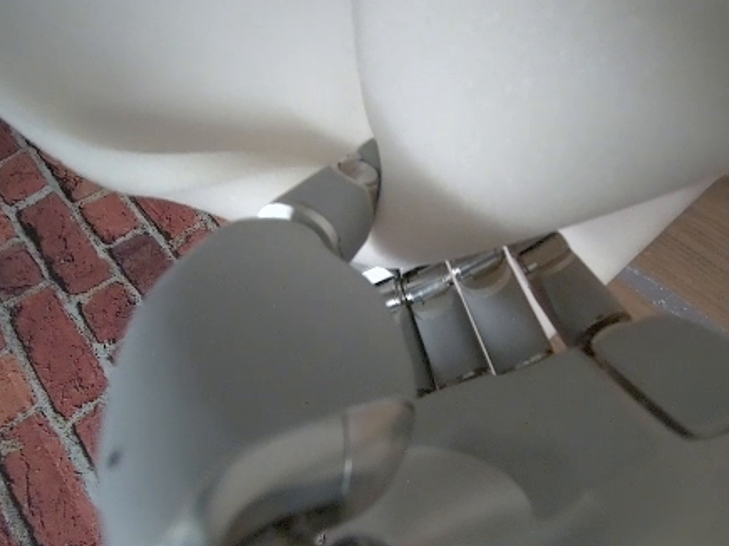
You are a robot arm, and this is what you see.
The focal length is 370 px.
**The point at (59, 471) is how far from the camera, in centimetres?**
46.0

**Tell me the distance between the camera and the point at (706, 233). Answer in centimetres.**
19.8

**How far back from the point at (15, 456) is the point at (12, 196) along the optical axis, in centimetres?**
18.6

